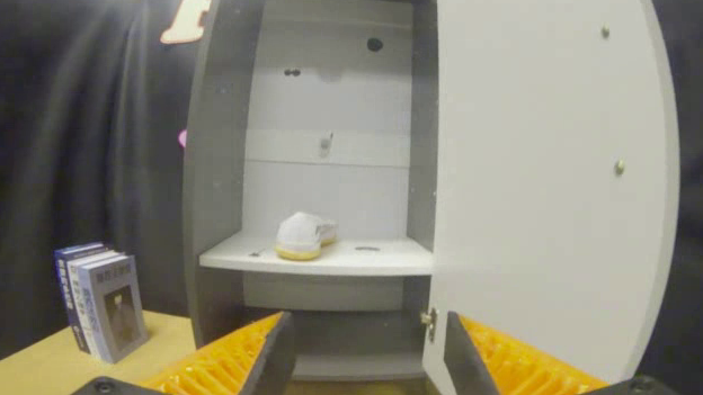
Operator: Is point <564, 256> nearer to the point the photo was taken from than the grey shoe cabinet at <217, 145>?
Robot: Yes.
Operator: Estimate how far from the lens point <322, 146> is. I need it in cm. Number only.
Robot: 75.1
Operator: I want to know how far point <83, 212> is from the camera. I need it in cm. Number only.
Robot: 92.1
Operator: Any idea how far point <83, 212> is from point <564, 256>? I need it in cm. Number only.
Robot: 119.9
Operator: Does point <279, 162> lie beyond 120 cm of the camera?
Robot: No.
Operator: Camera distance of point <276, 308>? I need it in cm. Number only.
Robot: 75.1
